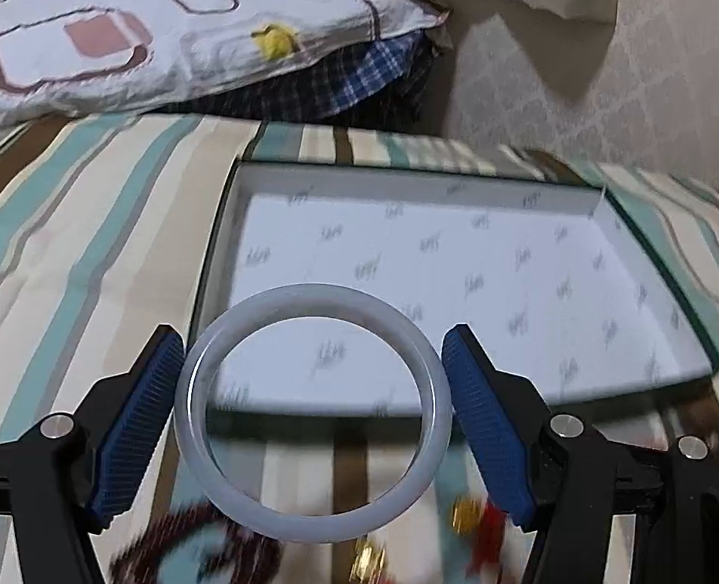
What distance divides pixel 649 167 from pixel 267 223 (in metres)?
0.842

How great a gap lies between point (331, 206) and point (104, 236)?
0.573ft

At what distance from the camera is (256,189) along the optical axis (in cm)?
35.3

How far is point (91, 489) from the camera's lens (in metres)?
0.059

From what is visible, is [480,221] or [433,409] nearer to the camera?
[433,409]

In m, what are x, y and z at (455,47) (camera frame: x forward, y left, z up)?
(0.955, -0.235, 0.552)

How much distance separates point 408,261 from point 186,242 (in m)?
0.157

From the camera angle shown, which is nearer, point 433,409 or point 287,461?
point 433,409

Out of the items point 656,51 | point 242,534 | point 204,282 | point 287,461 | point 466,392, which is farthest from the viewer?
point 656,51

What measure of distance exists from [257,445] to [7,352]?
0.524 feet

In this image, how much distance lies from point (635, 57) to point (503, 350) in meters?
0.779

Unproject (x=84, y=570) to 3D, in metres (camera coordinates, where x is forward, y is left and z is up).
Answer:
(0.043, 0.032, -0.037)

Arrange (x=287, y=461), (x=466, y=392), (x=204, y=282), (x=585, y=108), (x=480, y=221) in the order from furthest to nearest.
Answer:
1. (x=585, y=108)
2. (x=480, y=221)
3. (x=204, y=282)
4. (x=287, y=461)
5. (x=466, y=392)

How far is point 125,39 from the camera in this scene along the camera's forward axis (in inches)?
21.87

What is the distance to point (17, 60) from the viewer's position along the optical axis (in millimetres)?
450

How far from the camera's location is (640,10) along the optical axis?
2.118 ft

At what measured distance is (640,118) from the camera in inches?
30.19

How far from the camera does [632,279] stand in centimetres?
34.6

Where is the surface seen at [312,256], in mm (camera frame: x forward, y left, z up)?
(318, 32, 24)

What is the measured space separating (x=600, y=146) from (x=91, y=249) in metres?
0.944

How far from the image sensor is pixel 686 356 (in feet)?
0.912

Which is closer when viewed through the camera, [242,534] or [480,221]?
[242,534]

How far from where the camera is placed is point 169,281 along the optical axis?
281 millimetres
